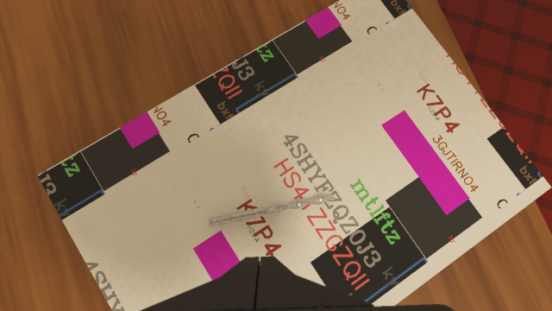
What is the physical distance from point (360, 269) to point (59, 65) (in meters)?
0.192

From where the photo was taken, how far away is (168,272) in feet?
0.607

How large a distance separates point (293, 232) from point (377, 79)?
9.3cm

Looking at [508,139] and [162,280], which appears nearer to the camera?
[162,280]

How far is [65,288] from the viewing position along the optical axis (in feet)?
0.628

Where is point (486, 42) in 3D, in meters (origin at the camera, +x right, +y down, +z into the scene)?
(0.125, -0.067, 0.233)

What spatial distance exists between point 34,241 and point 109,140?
0.062 meters

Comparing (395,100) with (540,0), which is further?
(540,0)

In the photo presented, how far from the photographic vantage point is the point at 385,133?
205 mm

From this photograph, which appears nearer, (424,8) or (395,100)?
(395,100)

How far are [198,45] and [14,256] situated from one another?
143 millimetres

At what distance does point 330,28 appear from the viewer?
0.216 m

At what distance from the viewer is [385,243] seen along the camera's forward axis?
0.635 ft

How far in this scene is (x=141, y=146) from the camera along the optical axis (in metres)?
0.197

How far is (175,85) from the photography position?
0.216m

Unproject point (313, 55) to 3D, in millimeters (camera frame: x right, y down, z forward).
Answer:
(20, -54, 212)

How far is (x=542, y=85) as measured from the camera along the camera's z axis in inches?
9.02

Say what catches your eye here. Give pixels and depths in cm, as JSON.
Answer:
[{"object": "book", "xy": [290, 141], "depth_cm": 20.2}]
